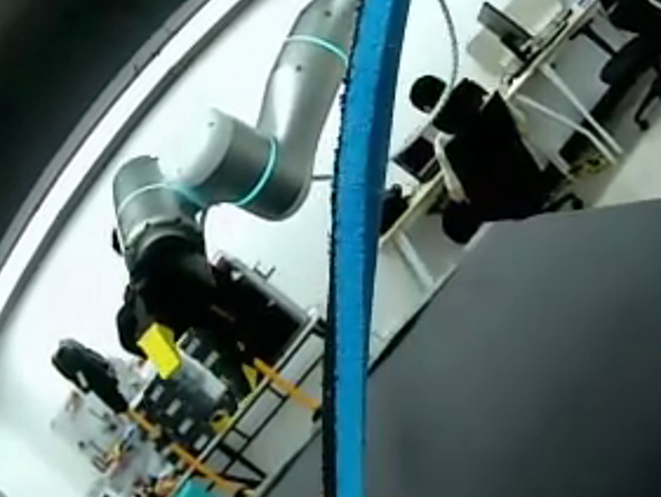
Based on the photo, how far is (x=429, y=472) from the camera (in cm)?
46.4

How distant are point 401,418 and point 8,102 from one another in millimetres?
3369

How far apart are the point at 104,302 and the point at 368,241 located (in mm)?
3501

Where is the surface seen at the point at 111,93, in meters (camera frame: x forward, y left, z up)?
(2.825, 1.371, 1.011)

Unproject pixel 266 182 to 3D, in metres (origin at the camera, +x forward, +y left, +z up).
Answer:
(0.620, 0.080, 0.084)

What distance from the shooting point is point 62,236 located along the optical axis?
10.488ft

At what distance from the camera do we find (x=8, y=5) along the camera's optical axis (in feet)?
7.29

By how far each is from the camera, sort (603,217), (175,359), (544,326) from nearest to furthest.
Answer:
(175,359) → (544,326) → (603,217)

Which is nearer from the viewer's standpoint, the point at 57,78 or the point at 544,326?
the point at 544,326

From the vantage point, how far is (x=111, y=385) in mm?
2453

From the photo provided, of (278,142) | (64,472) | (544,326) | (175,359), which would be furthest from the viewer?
(64,472)

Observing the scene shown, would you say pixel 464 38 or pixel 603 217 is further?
pixel 464 38

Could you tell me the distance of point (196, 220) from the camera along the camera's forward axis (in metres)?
0.59

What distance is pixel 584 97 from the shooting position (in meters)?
3.16

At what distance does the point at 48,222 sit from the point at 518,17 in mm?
3586

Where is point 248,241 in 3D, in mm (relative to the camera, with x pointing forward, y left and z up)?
(3167, 527, 50)

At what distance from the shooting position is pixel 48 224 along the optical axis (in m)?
2.97

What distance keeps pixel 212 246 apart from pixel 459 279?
98.46 inches

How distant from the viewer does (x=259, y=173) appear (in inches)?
24.04

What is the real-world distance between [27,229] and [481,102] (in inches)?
108.56

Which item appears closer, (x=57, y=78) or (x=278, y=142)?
(x=278, y=142)

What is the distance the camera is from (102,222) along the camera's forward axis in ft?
10.50

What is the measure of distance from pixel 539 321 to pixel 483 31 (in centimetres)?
324.8
